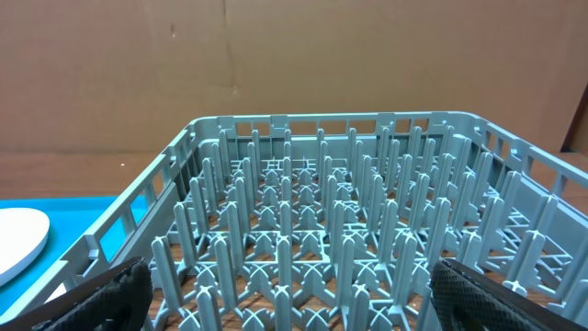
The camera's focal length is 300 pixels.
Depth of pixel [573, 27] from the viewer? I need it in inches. Pixel [573, 27] is at a depth of 20.2in.
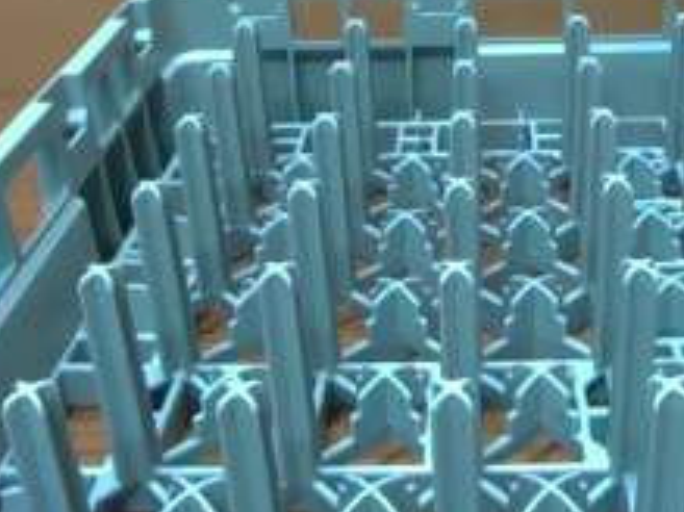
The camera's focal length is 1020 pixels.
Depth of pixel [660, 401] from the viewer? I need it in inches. Pixel [660, 401] is at a depth of 9.3in.
